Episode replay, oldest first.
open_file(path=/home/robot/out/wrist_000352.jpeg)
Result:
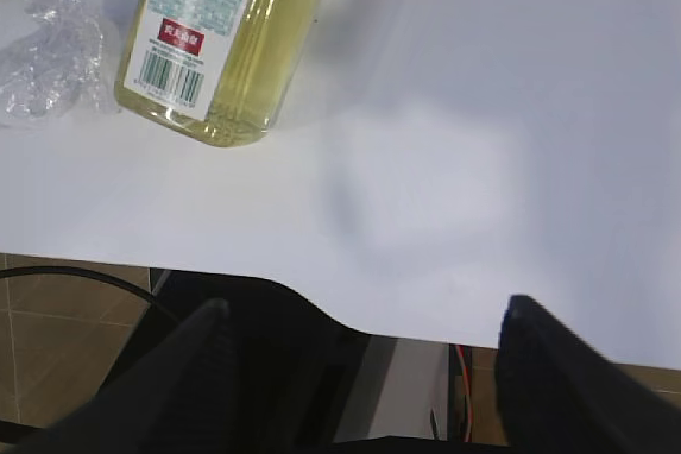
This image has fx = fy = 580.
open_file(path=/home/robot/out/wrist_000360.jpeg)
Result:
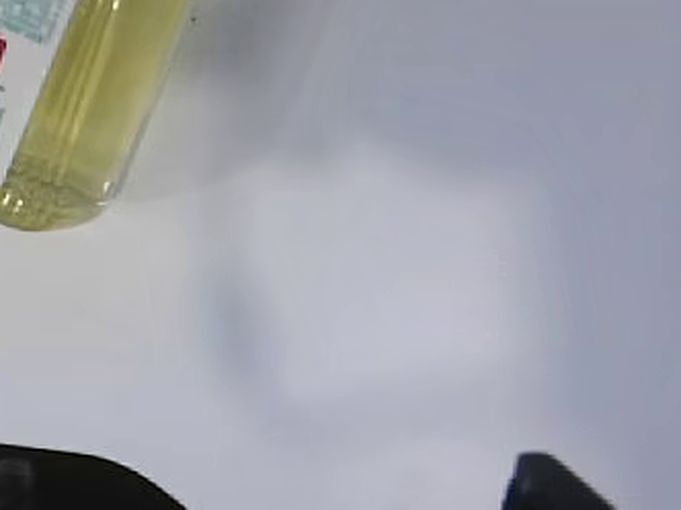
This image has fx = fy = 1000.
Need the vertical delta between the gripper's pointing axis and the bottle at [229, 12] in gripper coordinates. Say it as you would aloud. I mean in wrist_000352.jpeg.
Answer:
Up by four centimetres
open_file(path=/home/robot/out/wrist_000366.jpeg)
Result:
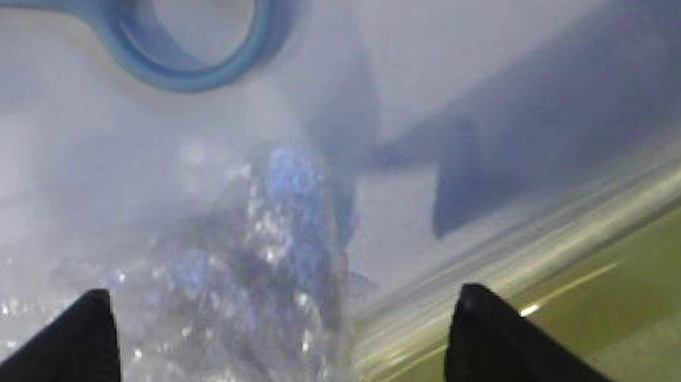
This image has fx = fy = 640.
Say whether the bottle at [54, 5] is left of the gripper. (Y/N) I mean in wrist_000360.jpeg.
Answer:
Y
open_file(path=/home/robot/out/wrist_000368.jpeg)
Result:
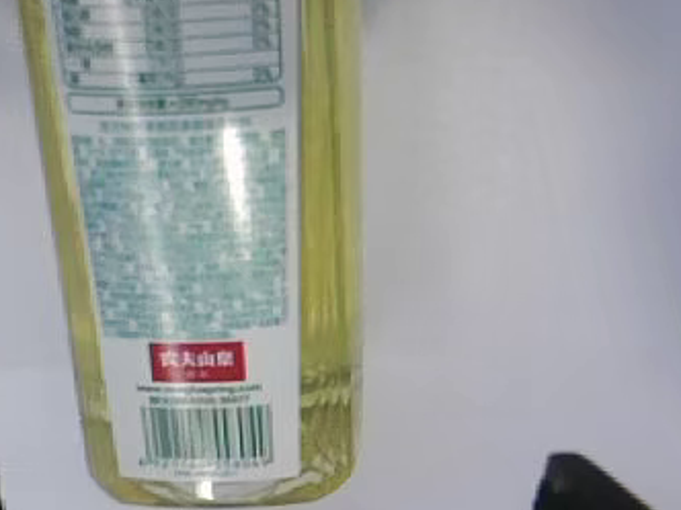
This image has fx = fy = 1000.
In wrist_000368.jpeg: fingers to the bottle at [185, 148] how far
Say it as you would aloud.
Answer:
Seven centimetres
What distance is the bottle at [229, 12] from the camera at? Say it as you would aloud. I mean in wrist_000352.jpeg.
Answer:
Twenty-two centimetres
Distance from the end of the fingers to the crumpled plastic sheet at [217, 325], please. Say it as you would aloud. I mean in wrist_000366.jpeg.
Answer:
Four centimetres
